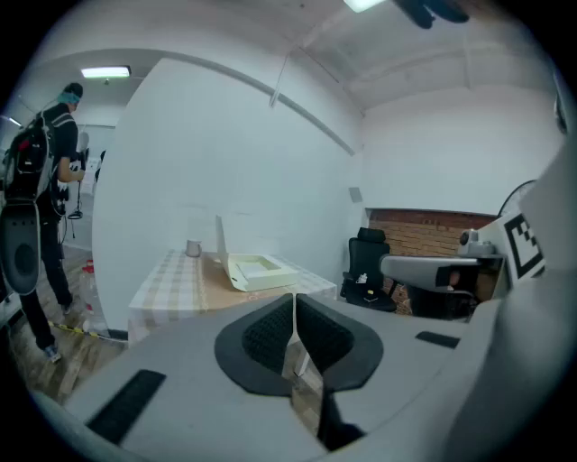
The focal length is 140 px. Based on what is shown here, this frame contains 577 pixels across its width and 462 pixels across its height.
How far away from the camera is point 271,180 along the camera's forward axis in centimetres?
100.8

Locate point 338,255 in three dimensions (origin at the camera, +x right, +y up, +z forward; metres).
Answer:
(0.623, -0.327, 1.650)

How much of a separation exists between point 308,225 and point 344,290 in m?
0.774

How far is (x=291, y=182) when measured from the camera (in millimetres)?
1115

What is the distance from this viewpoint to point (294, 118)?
103.7 cm

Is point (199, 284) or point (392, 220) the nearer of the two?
point (199, 284)

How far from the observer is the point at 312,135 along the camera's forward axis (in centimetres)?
117.8

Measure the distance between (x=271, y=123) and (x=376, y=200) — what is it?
1.428 meters

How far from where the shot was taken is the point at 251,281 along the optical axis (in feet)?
1.509

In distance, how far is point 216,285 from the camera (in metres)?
0.453

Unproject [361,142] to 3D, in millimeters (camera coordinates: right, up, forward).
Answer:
(1062, 1286, 1649)

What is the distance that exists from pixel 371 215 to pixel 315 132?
1.269 meters

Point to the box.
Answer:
[261, 271]

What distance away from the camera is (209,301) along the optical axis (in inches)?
13.84

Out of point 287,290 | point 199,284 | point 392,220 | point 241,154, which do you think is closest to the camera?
point 199,284

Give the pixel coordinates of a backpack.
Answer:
(46, 180)

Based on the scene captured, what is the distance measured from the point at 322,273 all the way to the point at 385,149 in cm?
178.5

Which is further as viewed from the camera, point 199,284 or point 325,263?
point 325,263

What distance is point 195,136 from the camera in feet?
2.150

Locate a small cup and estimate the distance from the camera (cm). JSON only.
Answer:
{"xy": [194, 247], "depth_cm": 65.6}

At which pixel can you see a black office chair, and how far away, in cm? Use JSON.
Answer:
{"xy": [365, 261], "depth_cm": 146.4}
